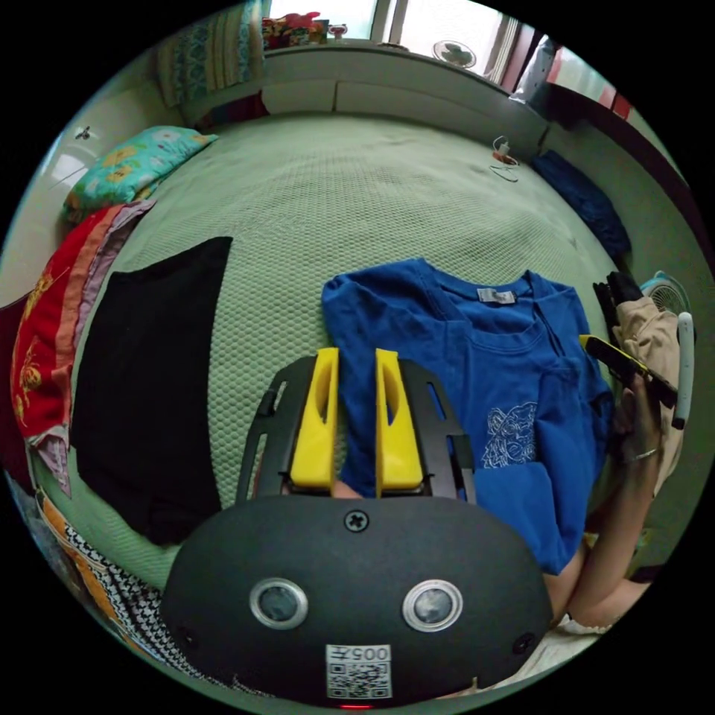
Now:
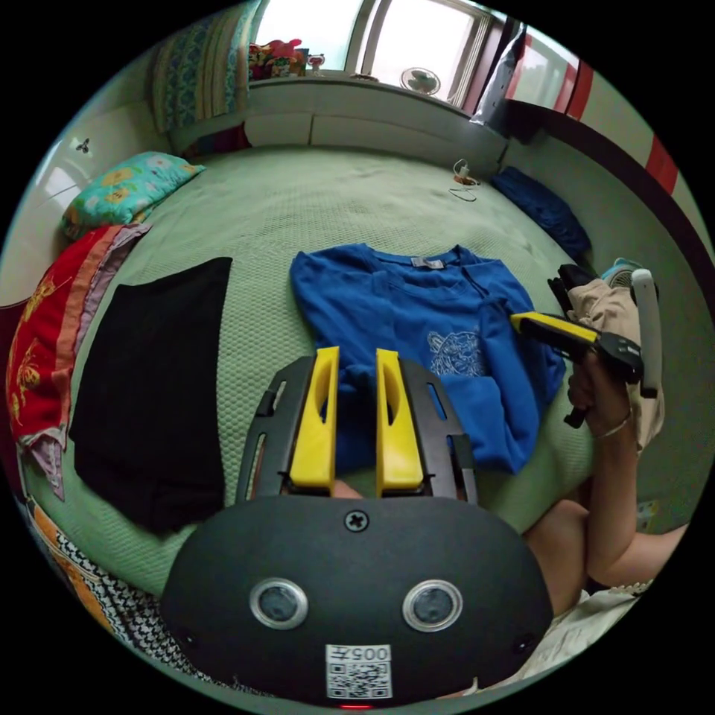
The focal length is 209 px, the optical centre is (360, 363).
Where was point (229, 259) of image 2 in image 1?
[229, 239]
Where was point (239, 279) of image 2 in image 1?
[238, 264]
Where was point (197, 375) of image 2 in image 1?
[188, 385]
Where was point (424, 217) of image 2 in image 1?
[464, 193]
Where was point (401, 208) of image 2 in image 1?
[437, 181]
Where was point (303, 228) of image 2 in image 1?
[320, 199]
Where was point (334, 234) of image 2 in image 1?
[357, 207]
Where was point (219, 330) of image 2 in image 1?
[212, 329]
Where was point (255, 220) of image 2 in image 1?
[265, 191]
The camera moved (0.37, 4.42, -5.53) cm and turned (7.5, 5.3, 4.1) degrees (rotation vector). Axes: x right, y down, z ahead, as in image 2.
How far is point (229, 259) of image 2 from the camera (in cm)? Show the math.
Match in image 1: (229, 239)
Lens distortion: too large to triangulate
Depth ≈ 28.7 cm
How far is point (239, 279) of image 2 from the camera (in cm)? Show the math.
Match in image 1: (238, 264)
Lens distortion: too large to triangulate
Depth ≈ 28.2 cm
